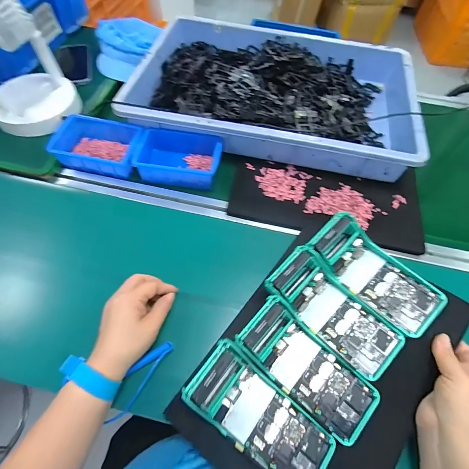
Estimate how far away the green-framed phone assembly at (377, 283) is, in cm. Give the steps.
Opposite edges: (321, 228), (432, 322)
Physical size ≈ 19.6 cm
Apparent size = √((432 - 321)² + (322 - 228)²) = 145 px
Focal length ≈ 290 px
Distance from the camera = focal length · physical size / apparent size = 290 · 19.6 / 145 = 39.2 cm
